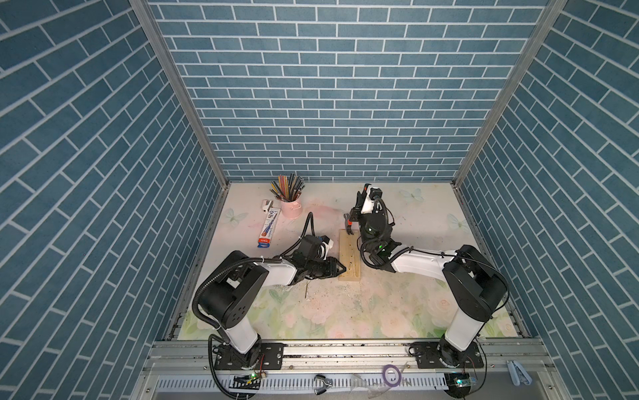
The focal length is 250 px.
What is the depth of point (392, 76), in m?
0.876
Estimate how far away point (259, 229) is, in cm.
105.4
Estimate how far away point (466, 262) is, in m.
0.541
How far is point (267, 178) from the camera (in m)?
1.257
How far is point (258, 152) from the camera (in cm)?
113.2
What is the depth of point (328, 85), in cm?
90.0
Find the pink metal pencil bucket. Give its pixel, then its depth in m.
(291, 210), 1.032 m
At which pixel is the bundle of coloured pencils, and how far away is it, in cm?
(285, 188), 104.4 cm
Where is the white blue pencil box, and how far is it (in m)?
(265, 237), 1.009 m
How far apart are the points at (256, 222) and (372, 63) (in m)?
0.770
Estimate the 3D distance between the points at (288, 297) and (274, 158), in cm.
62.9
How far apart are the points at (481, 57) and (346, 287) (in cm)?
92.6
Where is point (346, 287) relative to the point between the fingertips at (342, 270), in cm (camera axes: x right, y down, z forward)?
1.3, 6.0, -1.2
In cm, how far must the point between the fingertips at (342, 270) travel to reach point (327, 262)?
10.3
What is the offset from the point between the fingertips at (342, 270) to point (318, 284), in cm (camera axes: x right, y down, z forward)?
-9.0, 5.3, 0.3
